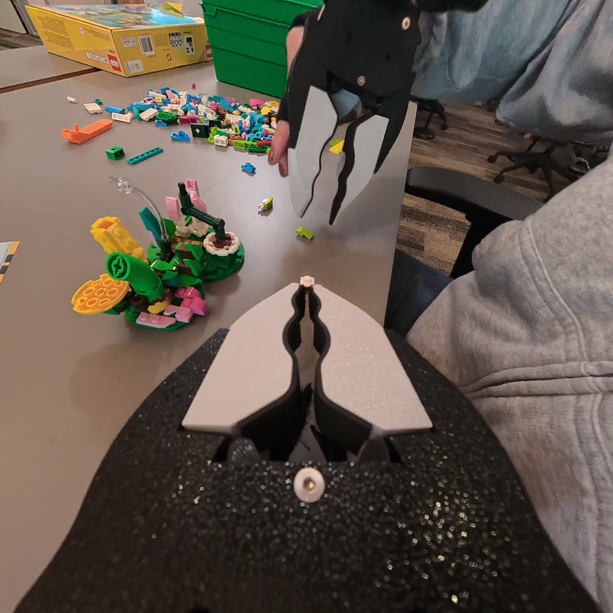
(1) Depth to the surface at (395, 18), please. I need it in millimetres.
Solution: 171
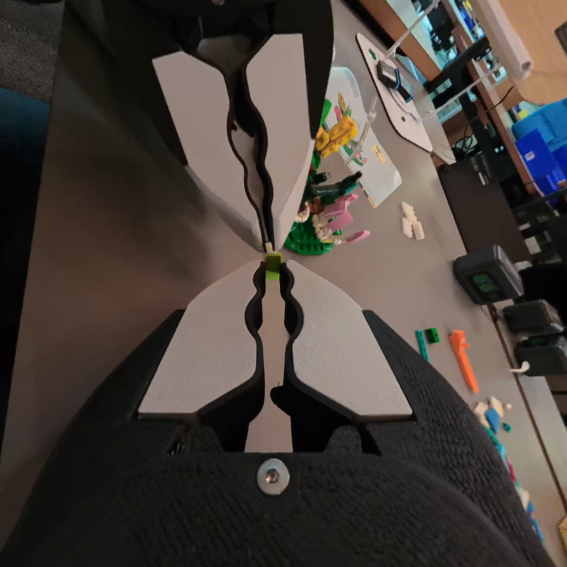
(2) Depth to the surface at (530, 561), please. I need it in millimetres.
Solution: 45
